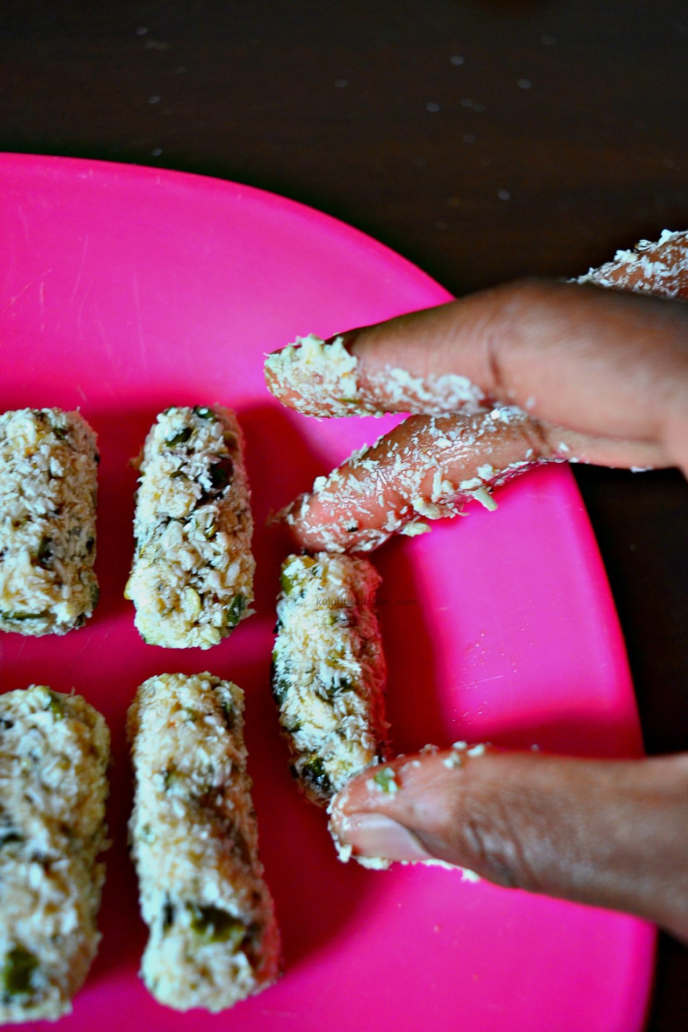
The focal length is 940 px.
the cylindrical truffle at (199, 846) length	2.2 in.
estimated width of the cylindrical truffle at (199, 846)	0.8 in.
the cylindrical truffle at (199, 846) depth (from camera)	6.2 in.
